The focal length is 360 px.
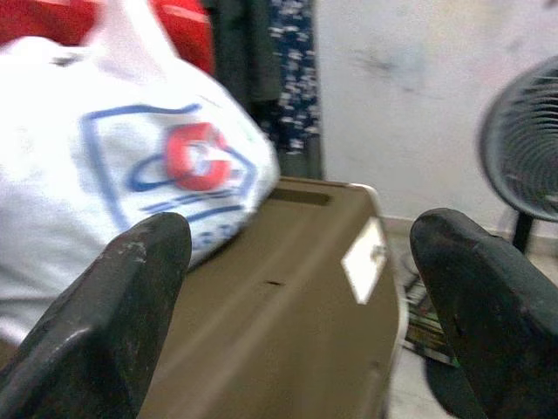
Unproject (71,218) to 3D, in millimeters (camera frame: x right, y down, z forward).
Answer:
(-142, 6, 241)

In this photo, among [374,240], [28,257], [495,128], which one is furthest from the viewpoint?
[495,128]

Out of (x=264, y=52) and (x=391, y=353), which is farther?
(x=264, y=52)

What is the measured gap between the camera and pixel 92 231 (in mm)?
248

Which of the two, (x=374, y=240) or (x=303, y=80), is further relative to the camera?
(x=303, y=80)

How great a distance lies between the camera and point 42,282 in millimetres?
240

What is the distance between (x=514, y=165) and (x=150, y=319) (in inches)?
25.80

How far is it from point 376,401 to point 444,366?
720 mm

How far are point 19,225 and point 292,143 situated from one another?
2.797ft

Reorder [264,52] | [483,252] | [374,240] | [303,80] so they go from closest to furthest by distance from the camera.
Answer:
[483,252] → [374,240] → [264,52] → [303,80]

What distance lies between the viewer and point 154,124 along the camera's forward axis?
0.907 ft

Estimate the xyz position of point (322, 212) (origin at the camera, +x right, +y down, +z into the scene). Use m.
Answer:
(0.044, 0.003, 0.373)

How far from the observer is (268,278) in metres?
0.282

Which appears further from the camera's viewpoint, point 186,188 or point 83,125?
point 186,188

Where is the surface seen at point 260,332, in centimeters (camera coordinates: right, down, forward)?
(-1.4, 8.3, 24.1)

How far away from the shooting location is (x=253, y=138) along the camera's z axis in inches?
16.42

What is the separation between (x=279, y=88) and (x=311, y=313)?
2.502ft

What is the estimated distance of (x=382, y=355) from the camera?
39.3 centimetres

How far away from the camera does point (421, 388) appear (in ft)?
3.033

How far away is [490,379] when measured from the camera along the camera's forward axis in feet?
0.224

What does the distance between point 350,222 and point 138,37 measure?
25.2 centimetres

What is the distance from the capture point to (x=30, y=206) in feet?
0.758

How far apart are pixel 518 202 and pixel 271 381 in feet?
1.782
